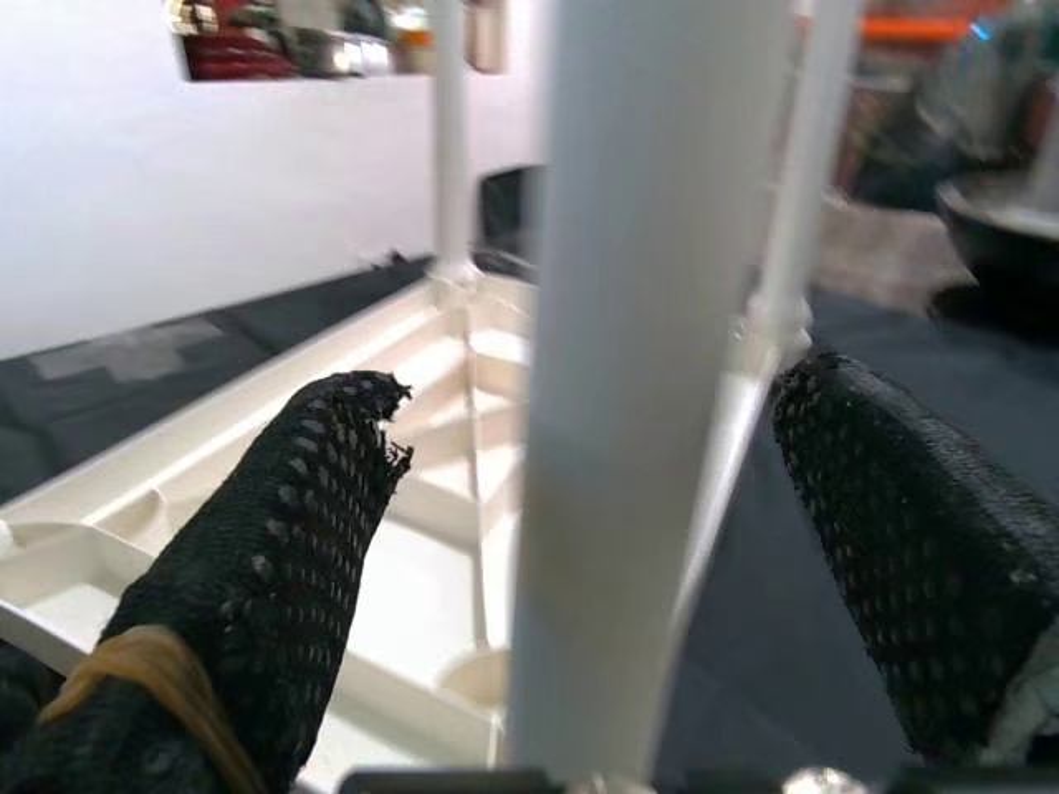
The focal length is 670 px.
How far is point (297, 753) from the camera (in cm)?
6.6
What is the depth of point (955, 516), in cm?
6.4
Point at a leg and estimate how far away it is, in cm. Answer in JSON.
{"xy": [637, 382], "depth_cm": 9.4}
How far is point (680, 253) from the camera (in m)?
0.094
